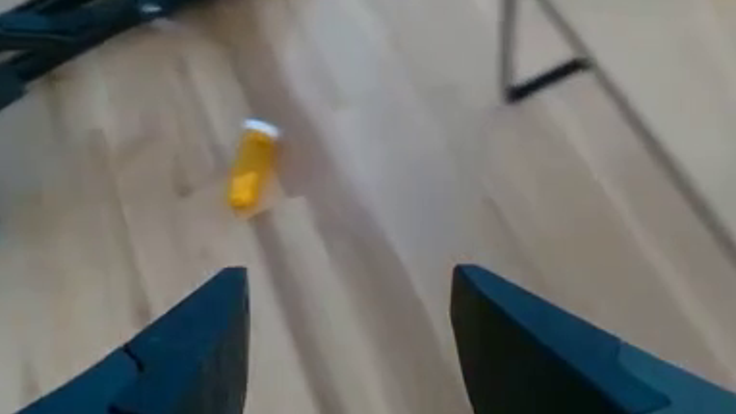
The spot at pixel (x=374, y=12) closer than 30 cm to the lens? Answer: No
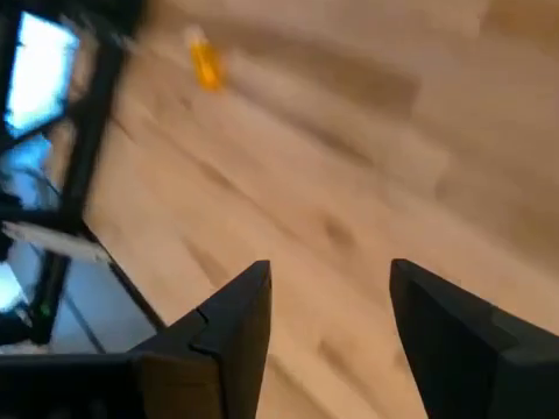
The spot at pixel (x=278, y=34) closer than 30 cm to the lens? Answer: No
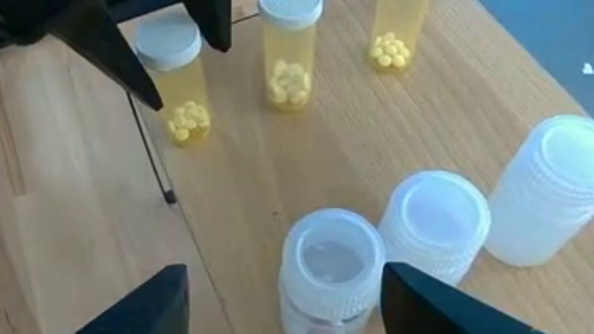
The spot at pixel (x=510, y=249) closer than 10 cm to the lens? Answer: No
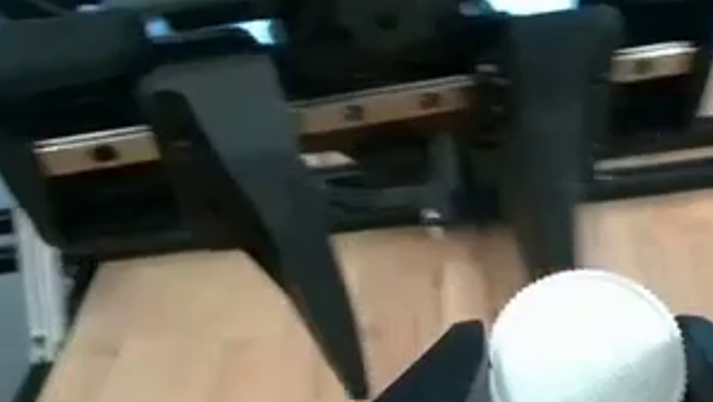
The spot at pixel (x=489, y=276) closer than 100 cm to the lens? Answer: Yes
